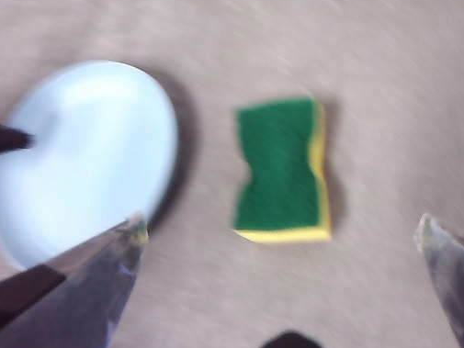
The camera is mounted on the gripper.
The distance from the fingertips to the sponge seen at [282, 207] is 15 centimetres.
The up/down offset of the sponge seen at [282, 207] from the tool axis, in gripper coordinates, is 7 centimetres down.
